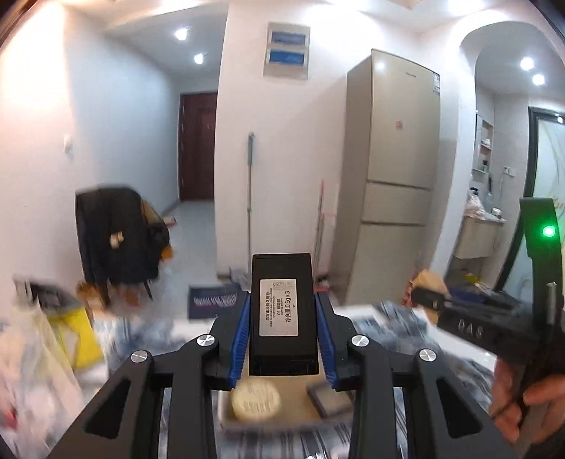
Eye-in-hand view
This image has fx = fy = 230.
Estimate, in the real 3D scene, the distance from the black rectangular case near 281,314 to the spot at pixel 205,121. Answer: 4.40 m
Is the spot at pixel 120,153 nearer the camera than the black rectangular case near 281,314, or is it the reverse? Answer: the black rectangular case near 281,314
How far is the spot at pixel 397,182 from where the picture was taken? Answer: 1.22 m
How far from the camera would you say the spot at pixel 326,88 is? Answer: 1.44 m
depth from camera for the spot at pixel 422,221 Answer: 1.33 m
